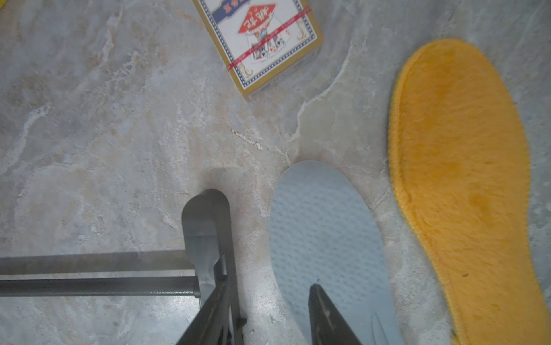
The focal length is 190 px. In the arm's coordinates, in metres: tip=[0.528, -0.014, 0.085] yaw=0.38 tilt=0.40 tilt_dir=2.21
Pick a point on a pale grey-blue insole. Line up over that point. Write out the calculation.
Pale grey-blue insole: pixel (322, 227)
Spot straight below the gripper: (276, 241)
Gap right in the picture ≈ 0.036 m
Gap up in the picture ≈ 0.012 m
Picture right, in the arm's axes = (cos(yaw), sin(yaw)) = (cos(0.38), sin(0.38)) = (0.929, 0.371)
Picture up, in the arm's axes = (-sin(yaw), cos(yaw)) = (-0.371, 0.929)
Move = gap right × picture right + gap up × picture up = 0.036 × (0.929, 0.371) + 0.012 × (-0.371, 0.929) = (0.029, 0.025) m
Target = tip + move = (0.528, -0.014) + (0.029, 0.025) = (0.557, 0.011) m
Distance to move = √(0.029² + 0.025²) = 0.038 m
Lined up to begin with (within 0.02 m)? 0.038 ≥ 0.02, so no
